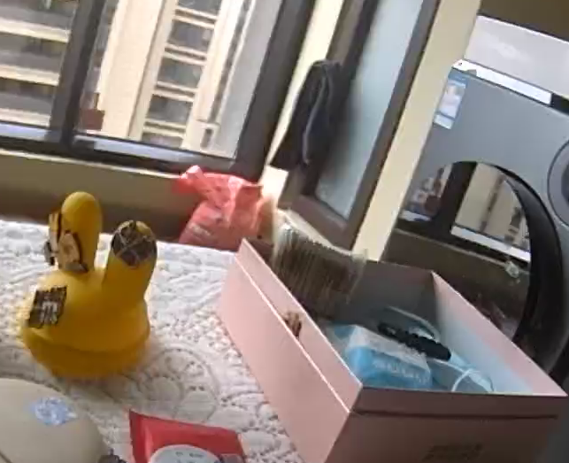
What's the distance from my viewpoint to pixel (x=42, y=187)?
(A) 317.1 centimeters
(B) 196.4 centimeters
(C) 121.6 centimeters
(B) 196.4 centimeters
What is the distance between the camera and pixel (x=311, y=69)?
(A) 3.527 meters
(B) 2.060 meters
(B) 2.060 meters
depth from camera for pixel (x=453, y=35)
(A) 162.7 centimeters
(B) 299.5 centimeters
(A) 162.7 centimeters
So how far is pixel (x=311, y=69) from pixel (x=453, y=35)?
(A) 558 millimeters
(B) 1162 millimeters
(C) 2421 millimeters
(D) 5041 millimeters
(A) 558 millimeters
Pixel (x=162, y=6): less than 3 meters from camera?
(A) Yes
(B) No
(A) Yes
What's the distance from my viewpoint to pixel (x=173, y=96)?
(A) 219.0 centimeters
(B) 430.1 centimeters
(A) 219.0 centimeters
